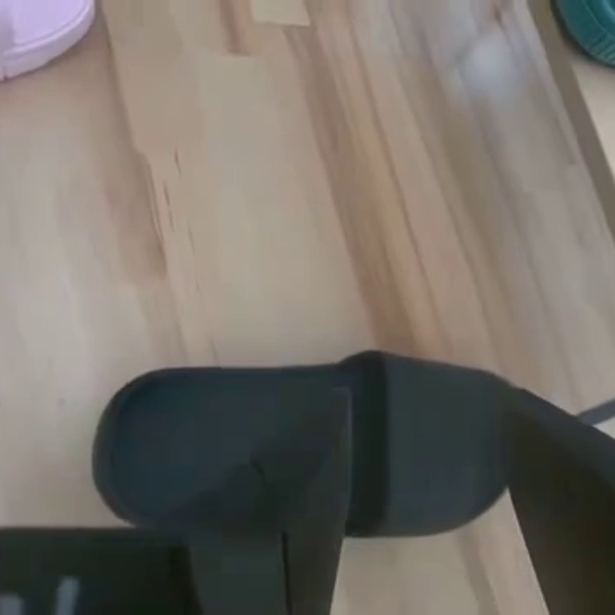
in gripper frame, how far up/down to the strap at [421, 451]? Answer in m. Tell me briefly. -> Move the gripper 0.101m down.
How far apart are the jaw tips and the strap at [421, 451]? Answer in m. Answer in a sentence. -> The distance separating the strap at [421, 451] from the fingertips is 0.165m.
